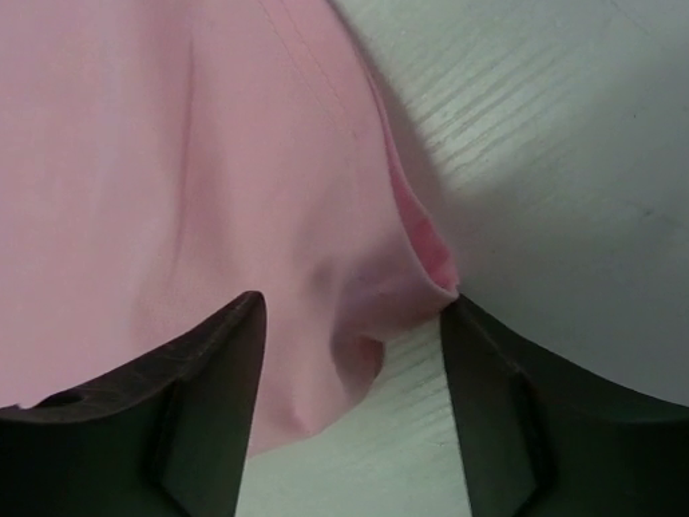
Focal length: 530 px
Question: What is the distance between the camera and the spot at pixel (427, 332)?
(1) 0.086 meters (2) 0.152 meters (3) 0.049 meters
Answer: 2

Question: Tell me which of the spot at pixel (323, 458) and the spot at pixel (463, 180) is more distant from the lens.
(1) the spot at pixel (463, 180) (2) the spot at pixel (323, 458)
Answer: 2

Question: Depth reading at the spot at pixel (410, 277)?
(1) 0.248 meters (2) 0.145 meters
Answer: 2

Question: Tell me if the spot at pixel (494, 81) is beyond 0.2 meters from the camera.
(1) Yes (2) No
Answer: 2

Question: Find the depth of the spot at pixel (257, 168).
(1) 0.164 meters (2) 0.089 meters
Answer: 1

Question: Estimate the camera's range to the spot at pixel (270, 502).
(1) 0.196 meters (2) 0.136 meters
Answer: 1

